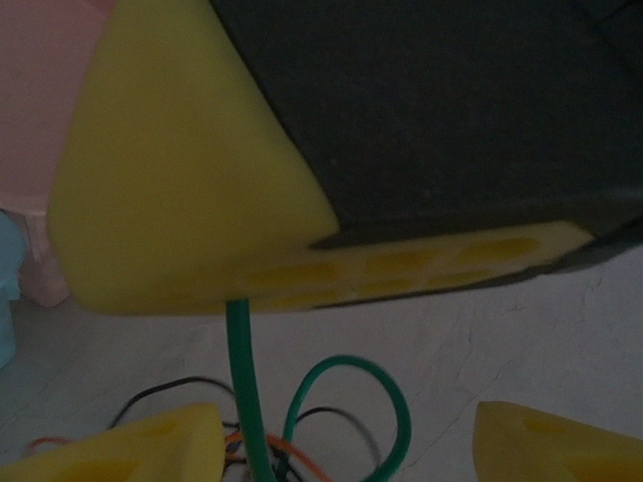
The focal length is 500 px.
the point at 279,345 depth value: 25.5cm
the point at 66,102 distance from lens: 30.3cm
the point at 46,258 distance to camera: 19.2cm
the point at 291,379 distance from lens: 24.6cm
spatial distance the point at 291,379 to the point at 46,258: 12.2cm
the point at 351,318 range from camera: 27.8cm
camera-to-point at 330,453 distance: 23.0cm
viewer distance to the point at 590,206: 4.1cm
